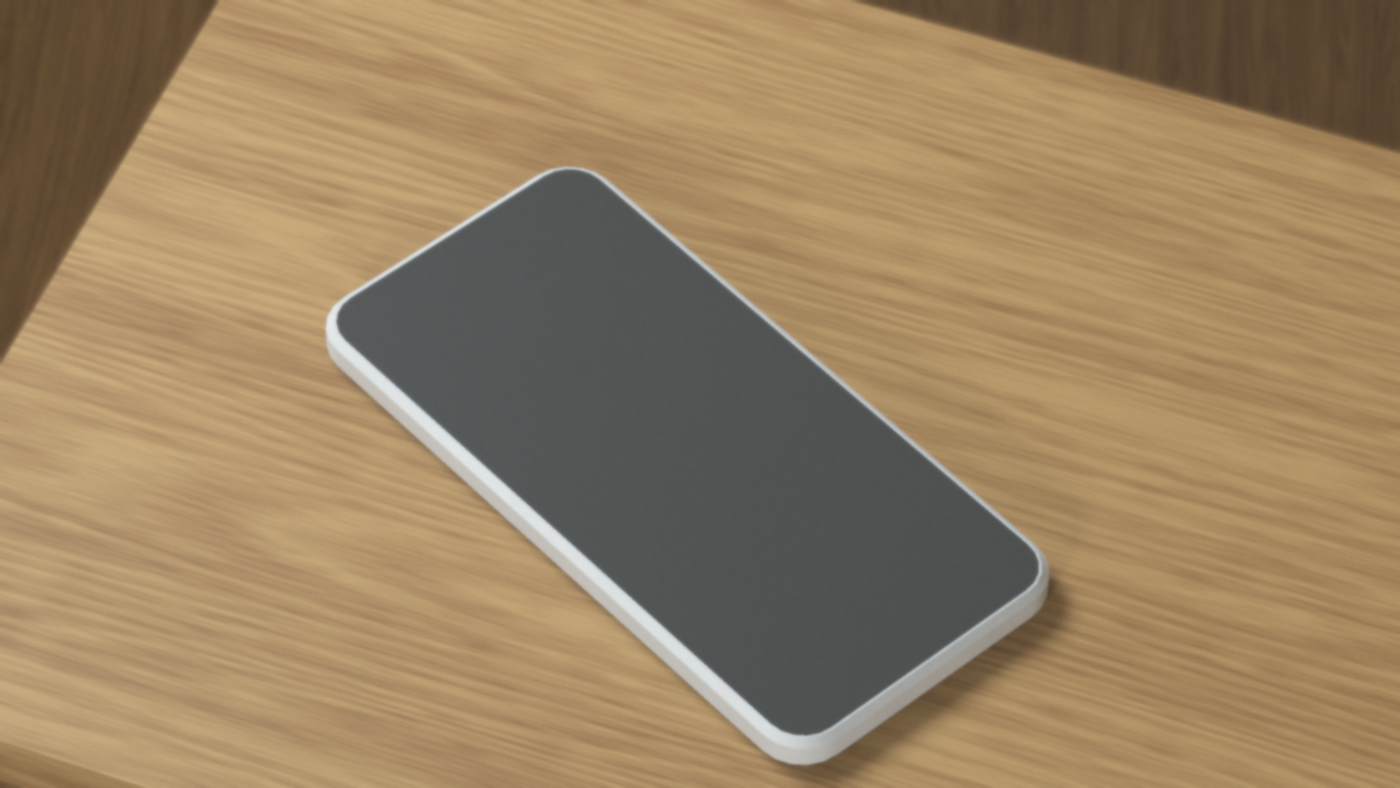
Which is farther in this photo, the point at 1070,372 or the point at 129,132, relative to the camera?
the point at 129,132

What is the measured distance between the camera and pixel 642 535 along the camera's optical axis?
1.184m

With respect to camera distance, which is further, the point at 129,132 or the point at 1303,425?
the point at 129,132

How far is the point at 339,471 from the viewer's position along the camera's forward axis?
3.951 feet

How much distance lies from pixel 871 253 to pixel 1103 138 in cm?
6.0

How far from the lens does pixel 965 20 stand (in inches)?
132.50

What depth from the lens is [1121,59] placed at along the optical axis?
10.983 ft

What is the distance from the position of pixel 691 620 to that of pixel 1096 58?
86.67 inches

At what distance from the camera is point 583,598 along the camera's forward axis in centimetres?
118.4

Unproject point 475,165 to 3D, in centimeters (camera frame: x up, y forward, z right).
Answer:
(4.8, 126.0, -4.7)

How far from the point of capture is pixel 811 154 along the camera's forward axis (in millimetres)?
1263

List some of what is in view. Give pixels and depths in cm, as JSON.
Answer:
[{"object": "phone", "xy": [688, 463], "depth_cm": 119.6}]

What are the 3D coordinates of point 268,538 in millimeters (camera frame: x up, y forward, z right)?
(-29, 1193, -86)

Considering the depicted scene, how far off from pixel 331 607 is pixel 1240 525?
0.183 metres

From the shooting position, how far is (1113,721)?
1.166 m

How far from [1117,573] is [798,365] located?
0.260ft

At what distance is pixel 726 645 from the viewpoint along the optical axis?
1.166m

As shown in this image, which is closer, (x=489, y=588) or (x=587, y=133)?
(x=489, y=588)
